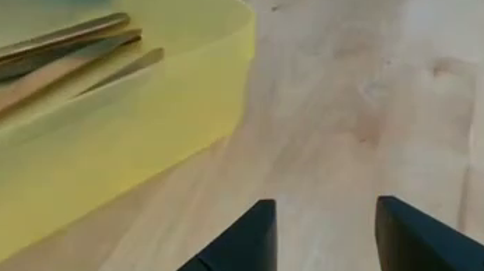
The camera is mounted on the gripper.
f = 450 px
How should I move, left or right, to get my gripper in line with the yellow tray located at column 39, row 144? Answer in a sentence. That's left.
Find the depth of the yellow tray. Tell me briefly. Estimated at 6.7 inches.
